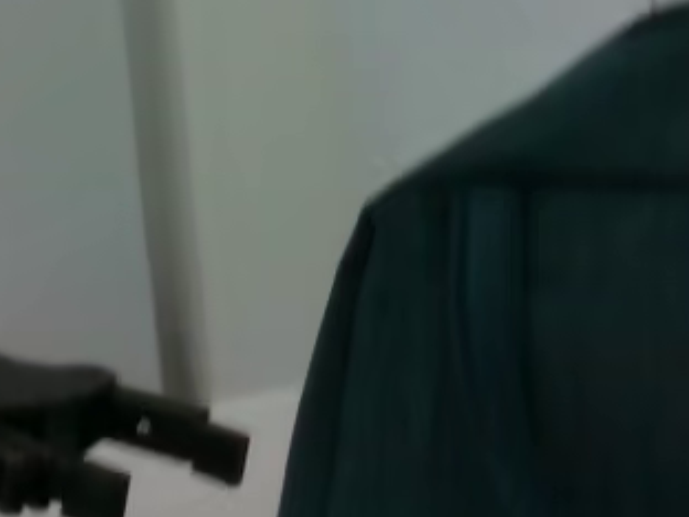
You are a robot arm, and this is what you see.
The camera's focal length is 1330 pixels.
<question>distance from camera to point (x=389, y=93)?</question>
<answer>1.04 m</answer>
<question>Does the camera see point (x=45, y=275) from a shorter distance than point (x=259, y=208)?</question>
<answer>no</answer>
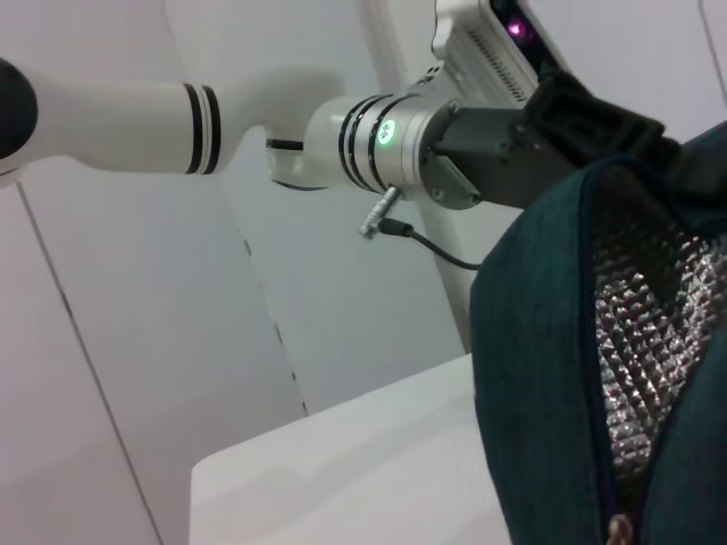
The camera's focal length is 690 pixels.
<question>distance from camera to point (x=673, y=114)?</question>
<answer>0.71 m</answer>
